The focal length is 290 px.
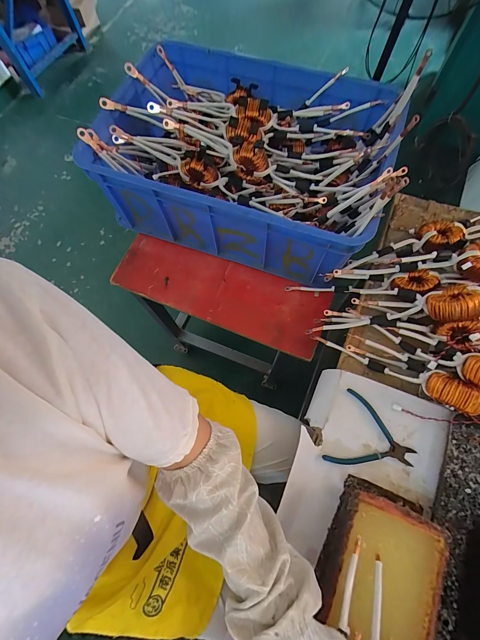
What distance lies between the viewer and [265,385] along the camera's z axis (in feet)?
3.993

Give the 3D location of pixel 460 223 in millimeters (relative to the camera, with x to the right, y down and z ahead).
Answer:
(472, -207, 611)

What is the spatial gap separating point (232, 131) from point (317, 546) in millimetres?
825

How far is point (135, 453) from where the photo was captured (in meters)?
0.261

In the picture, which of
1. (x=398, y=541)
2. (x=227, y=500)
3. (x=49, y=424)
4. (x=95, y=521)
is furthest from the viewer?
(x=398, y=541)

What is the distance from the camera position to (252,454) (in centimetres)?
53.4

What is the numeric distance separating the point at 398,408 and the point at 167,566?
0.463 metres

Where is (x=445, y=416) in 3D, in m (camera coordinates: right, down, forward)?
(0.355, 0.165, 0.493)

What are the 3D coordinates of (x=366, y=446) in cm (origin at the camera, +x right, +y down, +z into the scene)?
(21.5, 21.6, 48.6)

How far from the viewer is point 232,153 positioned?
654 mm

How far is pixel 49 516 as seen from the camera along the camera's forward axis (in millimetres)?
181

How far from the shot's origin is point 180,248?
0.726m

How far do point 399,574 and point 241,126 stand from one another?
2.789ft

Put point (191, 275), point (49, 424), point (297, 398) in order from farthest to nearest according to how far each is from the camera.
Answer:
point (297, 398) → point (191, 275) → point (49, 424)

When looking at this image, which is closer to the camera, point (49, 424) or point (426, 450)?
point (49, 424)

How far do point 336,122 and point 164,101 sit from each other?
0.429 m

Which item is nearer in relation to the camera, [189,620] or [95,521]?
[95,521]

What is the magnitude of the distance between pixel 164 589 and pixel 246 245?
2.081ft

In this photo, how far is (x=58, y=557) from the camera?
0.186m

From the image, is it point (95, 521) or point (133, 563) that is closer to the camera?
point (95, 521)

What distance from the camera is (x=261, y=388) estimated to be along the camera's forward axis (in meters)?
1.227

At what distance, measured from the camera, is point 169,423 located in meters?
0.260

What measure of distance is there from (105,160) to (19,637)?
2.387ft
